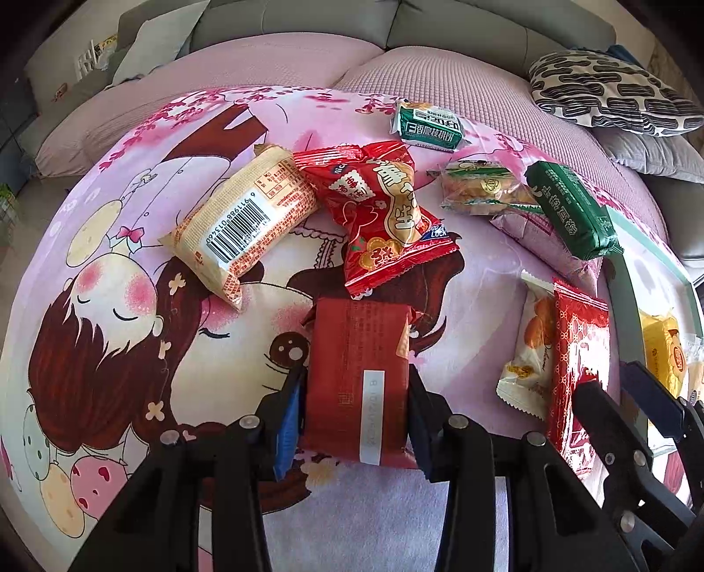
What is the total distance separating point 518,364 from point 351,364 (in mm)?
90

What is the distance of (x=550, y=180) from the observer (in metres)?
0.128

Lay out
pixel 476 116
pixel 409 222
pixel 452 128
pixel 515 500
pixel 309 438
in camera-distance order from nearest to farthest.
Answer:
pixel 515 500 < pixel 309 438 < pixel 409 222 < pixel 452 128 < pixel 476 116

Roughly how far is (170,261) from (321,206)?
10.2cm

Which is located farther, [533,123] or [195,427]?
[533,123]

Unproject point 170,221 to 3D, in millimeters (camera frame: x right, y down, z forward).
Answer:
(-120, -55, 145)

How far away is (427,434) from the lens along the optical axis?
0.249 feet

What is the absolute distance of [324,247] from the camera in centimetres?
15.2

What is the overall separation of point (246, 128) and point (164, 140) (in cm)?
9.6

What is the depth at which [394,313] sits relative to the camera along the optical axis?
0.366 feet

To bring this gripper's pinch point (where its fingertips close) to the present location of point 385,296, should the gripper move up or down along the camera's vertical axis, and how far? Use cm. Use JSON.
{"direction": "up", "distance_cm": 3.8}

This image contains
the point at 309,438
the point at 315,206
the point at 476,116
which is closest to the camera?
the point at 309,438

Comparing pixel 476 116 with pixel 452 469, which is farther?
pixel 476 116

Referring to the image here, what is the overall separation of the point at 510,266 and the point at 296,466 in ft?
0.557

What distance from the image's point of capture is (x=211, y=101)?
231 mm

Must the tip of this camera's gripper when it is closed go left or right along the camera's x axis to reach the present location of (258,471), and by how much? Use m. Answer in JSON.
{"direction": "left", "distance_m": 0.026}

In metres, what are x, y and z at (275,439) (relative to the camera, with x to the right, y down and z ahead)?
(-0.023, 0.042, 0.073)

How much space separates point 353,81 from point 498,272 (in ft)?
1.207

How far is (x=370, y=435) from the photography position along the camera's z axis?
94mm

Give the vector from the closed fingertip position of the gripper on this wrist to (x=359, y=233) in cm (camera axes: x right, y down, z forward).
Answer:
(0.5, -7.0, 0.2)

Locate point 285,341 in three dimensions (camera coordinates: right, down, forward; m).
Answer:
(-0.032, 0.019, 0.130)

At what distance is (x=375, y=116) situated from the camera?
22.2cm

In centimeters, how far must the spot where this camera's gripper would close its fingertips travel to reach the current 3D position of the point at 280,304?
5.0

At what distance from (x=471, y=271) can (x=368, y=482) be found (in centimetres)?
12.8

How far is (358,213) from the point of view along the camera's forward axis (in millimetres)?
135

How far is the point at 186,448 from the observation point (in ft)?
0.214

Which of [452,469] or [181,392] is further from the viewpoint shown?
[181,392]
